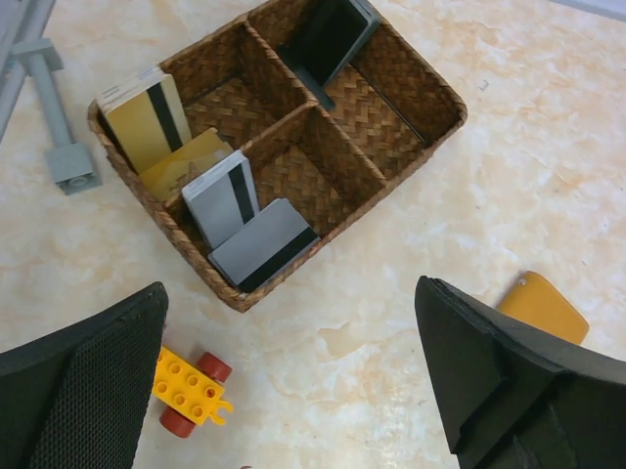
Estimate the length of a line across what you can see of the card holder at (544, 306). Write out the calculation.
Physical span ≈ 8.4 cm
Edges: (509, 288), (589, 324)
Span in pixels = √((589 - 509)² + (324 - 288)²) = 88 px
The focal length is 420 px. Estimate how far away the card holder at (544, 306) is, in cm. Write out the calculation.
Depth = focal length × physical span / span in pixels = 420 × 8.4 / 88 = 40.1 cm
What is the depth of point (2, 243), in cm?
34.6
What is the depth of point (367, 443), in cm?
35.6
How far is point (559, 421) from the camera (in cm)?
7.1
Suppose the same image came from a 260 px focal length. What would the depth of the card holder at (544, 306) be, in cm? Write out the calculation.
Depth = focal length × physical span / span in pixels = 260 × 8.4 / 88 = 24.8 cm
